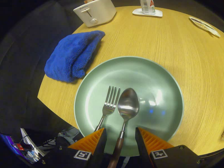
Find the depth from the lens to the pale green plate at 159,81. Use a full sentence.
From where the picture was taken, the pale green plate at 159,81 is about 6.0 in away.
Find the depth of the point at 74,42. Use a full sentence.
From where the picture was taken, the point at 74,42 is about 8.0 in away.
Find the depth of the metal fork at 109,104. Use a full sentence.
From where the picture was taken, the metal fork at 109,104 is about 6.9 in away.
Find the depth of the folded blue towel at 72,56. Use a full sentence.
From where the picture was taken, the folded blue towel at 72,56 is about 7.2 in away.
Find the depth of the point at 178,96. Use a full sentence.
From where the picture was taken, the point at 178,96 is about 4.7 in away.
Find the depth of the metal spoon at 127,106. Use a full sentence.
From where the picture was taken, the metal spoon at 127,106 is about 5.8 in away.
